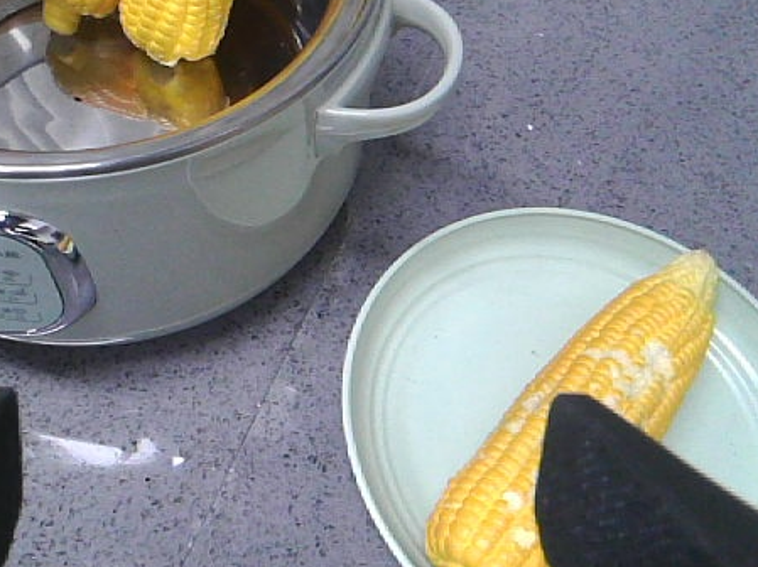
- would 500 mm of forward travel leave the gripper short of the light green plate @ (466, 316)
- no
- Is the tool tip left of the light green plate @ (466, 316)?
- yes
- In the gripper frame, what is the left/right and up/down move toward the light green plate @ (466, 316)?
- right: 82 mm, down: 95 mm
